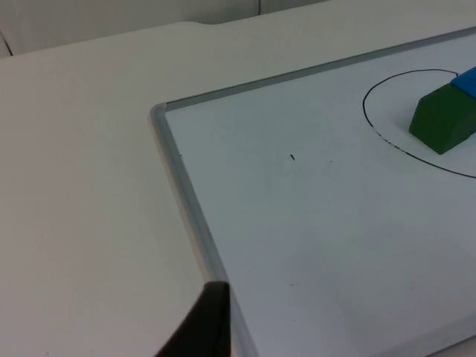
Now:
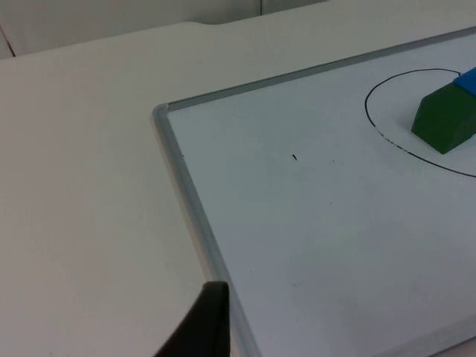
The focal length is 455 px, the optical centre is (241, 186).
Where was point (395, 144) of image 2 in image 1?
[392, 145]
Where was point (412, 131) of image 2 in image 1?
[410, 131]
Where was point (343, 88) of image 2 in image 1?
[341, 89]
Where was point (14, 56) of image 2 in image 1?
[11, 55]
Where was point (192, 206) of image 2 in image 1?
[189, 206]
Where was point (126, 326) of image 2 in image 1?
[123, 327]
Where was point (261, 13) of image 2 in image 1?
[259, 12]
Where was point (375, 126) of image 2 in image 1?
[372, 126]
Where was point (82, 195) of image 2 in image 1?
[79, 195]
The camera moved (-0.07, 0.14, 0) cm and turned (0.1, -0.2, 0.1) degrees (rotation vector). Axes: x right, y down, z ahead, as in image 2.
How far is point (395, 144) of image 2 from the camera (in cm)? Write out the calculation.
Same point in image 1: (392, 145)
Lens distortion: small
With the camera's turn undone = (392, 145) rotated by (-0.1, 0.2, -0.1) degrees = (394, 145)
Parallax in x = 394 − 395 = -1 px, too small to triangulate
Estimated depth ≈ 53.7 cm
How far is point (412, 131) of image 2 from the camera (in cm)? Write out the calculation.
Same point in image 1: (410, 131)
Lens distortion: small
With the camera's turn undone = (410, 131) rotated by (-0.1, 0.2, -0.1) degrees = (412, 131)
Parallax in x = 412 − 412 = 0 px, too small to triangulate
Estimated depth ≈ 54.5 cm
